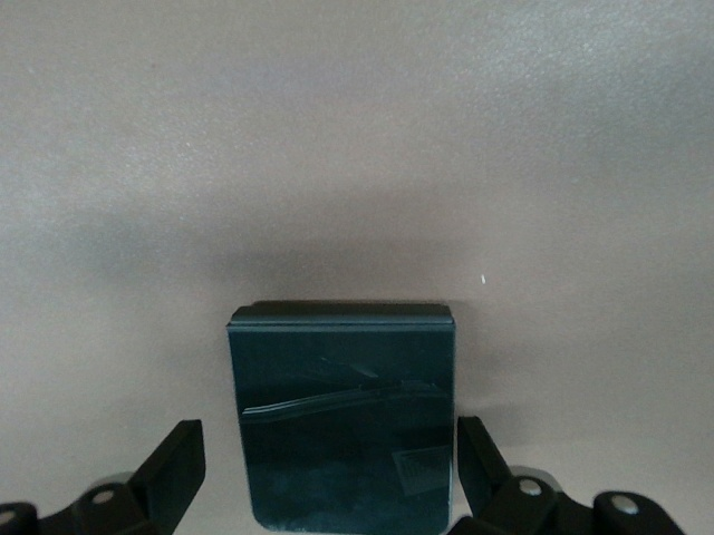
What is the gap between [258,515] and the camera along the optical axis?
151 millimetres

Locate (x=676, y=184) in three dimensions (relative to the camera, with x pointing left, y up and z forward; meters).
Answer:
(-0.094, 0.025, 0.127)

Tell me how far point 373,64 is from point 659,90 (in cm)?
8.2

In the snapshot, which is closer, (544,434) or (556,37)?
(556,37)

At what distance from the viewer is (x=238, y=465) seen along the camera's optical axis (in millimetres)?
169

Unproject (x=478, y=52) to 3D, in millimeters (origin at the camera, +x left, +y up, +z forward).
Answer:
(-34, 62, 122)

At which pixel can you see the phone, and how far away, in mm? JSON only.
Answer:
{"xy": [340, 414], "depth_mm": 137}

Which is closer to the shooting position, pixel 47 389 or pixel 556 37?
pixel 556 37

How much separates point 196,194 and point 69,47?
2.25 inches

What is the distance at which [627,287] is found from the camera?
0.14 metres

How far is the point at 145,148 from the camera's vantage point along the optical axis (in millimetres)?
138

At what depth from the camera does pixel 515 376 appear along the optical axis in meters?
0.15

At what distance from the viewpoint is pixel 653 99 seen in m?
0.12

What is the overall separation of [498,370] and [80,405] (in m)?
0.16

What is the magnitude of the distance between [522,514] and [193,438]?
102 mm

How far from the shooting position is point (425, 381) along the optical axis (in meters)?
0.13

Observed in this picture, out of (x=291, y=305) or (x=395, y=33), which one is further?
(x=291, y=305)

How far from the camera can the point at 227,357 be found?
156mm
